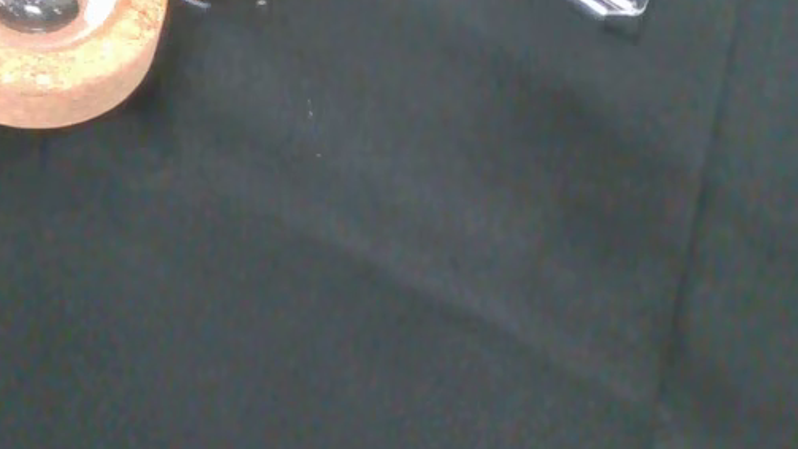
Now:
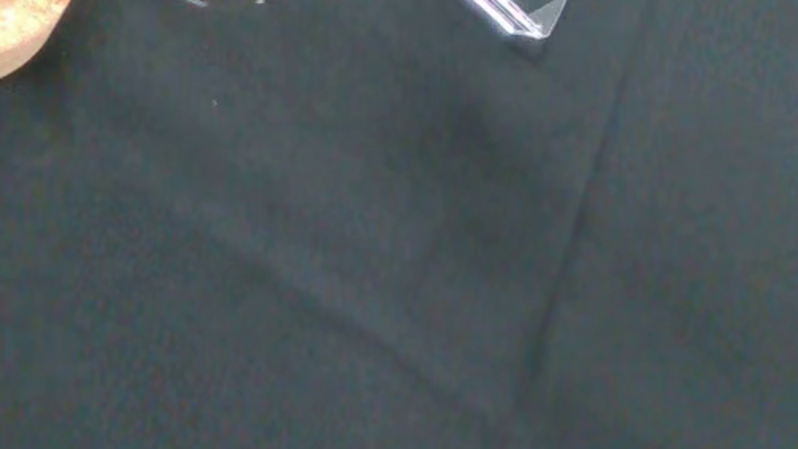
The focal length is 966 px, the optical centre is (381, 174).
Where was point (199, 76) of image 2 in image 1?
[293, 90]
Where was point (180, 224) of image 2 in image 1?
[289, 231]
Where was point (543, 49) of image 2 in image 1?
[640, 26]
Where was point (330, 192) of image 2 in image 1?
[435, 188]
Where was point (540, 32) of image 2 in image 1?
[635, 9]
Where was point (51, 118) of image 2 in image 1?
[158, 142]
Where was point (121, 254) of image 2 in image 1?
[236, 264]
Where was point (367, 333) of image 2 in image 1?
[489, 324]
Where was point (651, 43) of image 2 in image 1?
[757, 8]
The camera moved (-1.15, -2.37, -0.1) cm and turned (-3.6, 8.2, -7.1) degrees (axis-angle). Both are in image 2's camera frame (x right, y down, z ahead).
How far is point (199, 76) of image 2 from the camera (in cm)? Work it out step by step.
In image 1: (293, 90)
Lens distortion: small
Corrected for the turn = (293, 90) rotated by (3.6, -8.2, 7.1) degrees = (165, 6)
Disparity in y = 6 - 76 = -70 px
Pixels from centre = 6 - 174 = -168 px
Depth = (focal length * move down - pixels from centre * move ahead) / disparity = (966 * (-2.37) - (-168) * (-0.1)) / (-70) = (-2289.42 - 16.8) / (-70) = -2306.22 / (-70) = 32.9 cm
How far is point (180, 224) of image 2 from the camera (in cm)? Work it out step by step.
In image 1: (289, 231)
Lens distortion: small
Corrected for the turn = (289, 231) rotated by (3.6, -8.2, 7.1) degrees = (144, 150)
Disparity in y = 150 - 224 = -74 px
Pixels from centre = 150 - 174 = -24 px
Depth = (focal length * move down - pixels from centre * move ahead) / disparity = (966 * (-2.37) - (-24) * (-0.1)) / (-74) = (-2289.42 - 2.4) / (-74) = -2291.82 / (-74) = 31.0 cm
